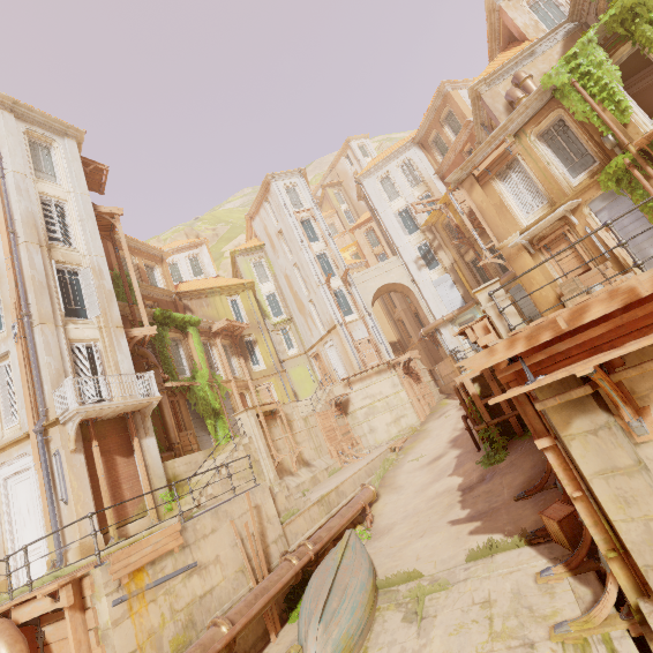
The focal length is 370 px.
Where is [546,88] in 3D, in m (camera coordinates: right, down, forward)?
(8.94, -9.69, 14.48)

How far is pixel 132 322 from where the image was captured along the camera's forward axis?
20925 millimetres

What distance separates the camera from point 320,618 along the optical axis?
768 cm

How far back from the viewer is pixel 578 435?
553cm

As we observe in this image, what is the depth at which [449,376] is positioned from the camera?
31.4m

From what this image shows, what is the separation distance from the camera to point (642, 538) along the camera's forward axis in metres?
5.13

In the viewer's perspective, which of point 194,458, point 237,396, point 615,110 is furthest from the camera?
point 237,396

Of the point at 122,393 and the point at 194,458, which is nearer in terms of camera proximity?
the point at 122,393

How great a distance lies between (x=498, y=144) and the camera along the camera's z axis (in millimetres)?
16524

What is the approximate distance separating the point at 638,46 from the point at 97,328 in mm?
23945

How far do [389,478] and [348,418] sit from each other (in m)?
8.03

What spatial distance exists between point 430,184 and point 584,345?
99.8ft

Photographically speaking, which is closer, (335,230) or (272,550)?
(272,550)

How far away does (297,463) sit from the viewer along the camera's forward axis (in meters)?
19.3

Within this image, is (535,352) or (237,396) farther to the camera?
(237,396)

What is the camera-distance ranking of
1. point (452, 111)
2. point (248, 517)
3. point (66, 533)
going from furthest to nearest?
1. point (452, 111)
2. point (66, 533)
3. point (248, 517)

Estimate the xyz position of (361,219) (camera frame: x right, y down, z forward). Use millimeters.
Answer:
(4920, -14841, 50477)

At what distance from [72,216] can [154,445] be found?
38.8 ft

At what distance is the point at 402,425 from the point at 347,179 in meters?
46.0

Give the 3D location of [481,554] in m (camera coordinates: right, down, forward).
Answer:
(3.58, 5.22, 8.64)

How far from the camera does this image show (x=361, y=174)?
34.8 m

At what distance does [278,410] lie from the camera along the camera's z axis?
797 inches

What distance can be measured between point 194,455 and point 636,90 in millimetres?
25611
